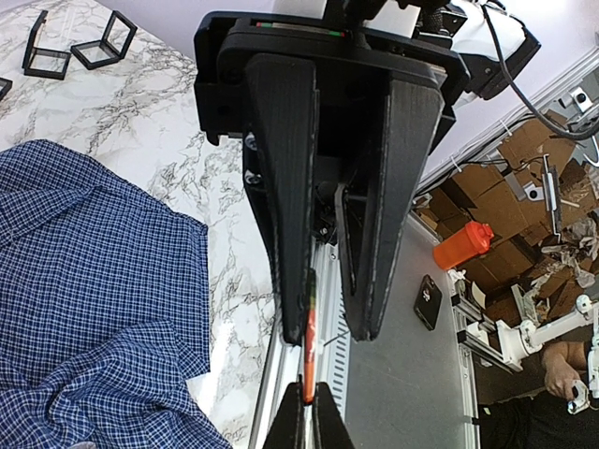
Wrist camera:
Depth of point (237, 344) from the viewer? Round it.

It's about 34 cm away.

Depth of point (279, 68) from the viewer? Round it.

It's about 8 cm away.

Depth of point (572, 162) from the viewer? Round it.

It's about 202 cm away.

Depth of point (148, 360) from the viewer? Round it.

It's about 22 cm away.

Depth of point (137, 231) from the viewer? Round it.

It's about 33 cm away.

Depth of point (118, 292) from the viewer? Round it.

It's about 28 cm away.

